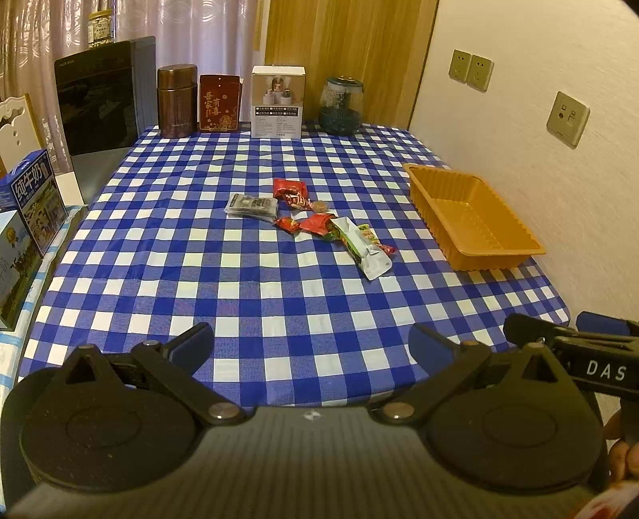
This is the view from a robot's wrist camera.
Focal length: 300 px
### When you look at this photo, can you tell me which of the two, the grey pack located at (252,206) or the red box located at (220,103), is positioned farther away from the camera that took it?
The red box

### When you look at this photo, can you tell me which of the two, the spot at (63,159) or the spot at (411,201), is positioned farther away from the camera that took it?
The spot at (63,159)

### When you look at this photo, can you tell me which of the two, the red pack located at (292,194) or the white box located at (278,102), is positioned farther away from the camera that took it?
The white box

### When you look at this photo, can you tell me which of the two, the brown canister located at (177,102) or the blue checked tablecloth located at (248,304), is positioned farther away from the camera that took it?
The brown canister

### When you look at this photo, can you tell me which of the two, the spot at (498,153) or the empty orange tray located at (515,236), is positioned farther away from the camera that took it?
The spot at (498,153)

